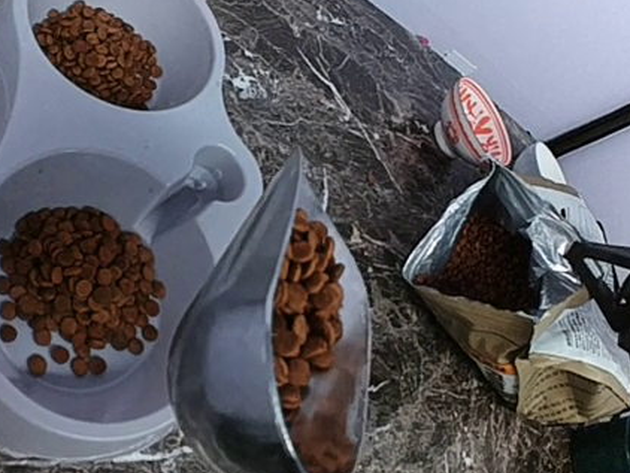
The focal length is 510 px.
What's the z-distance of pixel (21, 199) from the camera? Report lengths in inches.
8.3 in
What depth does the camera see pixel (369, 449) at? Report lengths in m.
0.351 m
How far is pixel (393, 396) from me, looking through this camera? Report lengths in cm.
38.8 cm
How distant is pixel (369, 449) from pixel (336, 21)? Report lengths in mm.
423 mm
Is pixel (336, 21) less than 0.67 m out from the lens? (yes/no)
yes
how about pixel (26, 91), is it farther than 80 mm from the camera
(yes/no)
yes
